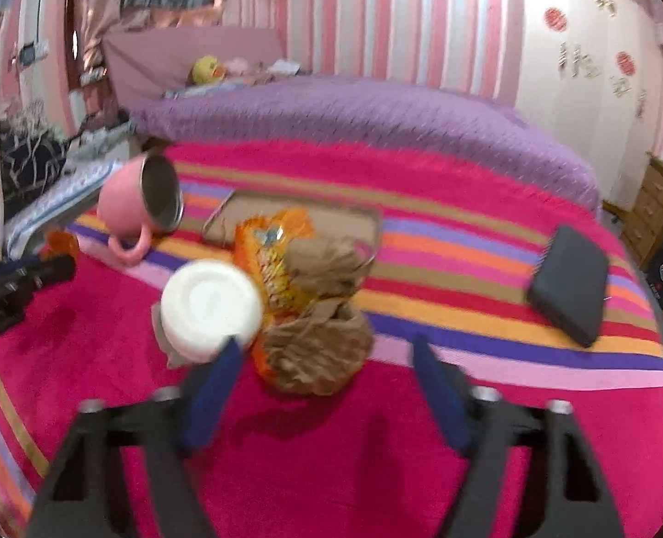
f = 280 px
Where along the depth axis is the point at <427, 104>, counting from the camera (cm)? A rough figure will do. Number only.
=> 98
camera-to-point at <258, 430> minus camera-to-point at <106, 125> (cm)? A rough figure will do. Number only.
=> -80
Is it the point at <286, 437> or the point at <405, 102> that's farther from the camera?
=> point at <405, 102>
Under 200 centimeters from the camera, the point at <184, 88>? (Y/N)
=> Y
